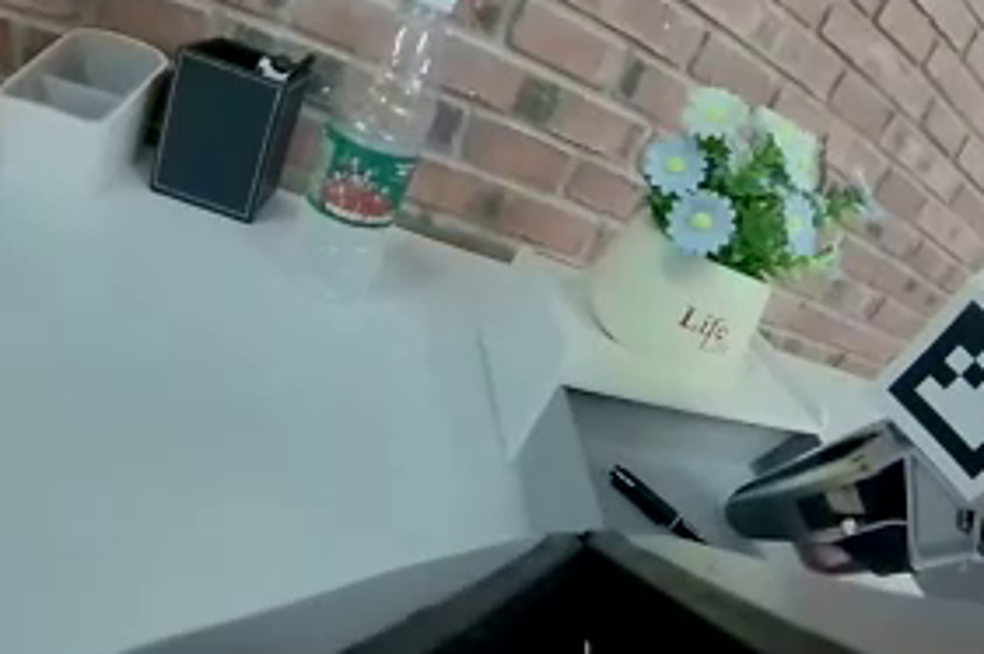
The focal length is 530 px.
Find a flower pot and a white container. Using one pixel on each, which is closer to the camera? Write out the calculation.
Flower pot: at (674, 309), depth ≈ 33.3 cm
White container: at (89, 152), depth ≈ 29.0 cm
Depths: 29.0 < 33.3
Closer to the camera: white container
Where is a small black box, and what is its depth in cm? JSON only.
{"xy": [236, 96], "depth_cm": 33.7}
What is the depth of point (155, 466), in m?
0.191
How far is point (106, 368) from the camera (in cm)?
21.4
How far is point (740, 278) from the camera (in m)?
0.336
